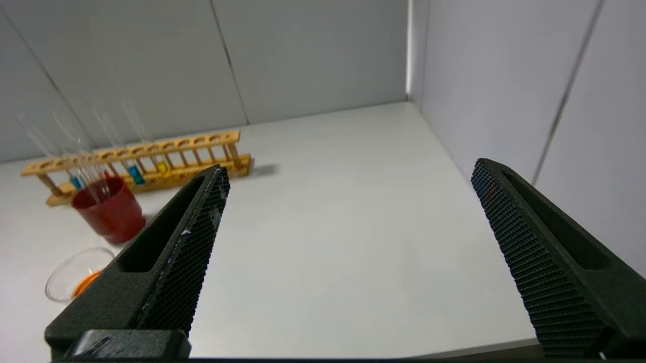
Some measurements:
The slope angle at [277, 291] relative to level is 0°.
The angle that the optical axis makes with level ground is 37°.
